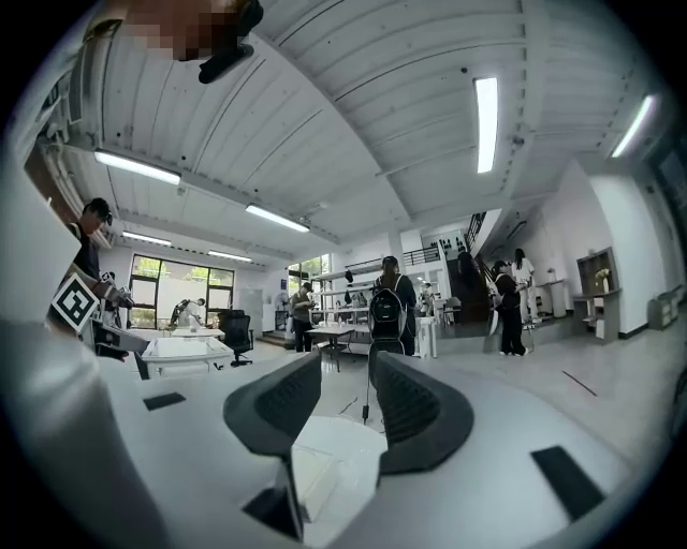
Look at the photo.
Out of the spot at pixel (374,308) and the spot at pixel (374,167), which is closer in? Answer in a sentence.

The spot at pixel (374,308) is closer to the camera.

what depth is the spot at pixel (298,168) at
Answer in a sentence.

The depth is 1.94 m.

If you stretched a string from the spot at pixel (298,168) straight to the spot at pixel (297,179), how long would it be? Tell me briefly.

Looks like 0.21 m.

Can you tell how far the spot at pixel (297,179) is from the camera? Tell me briefly.

2.14 m.

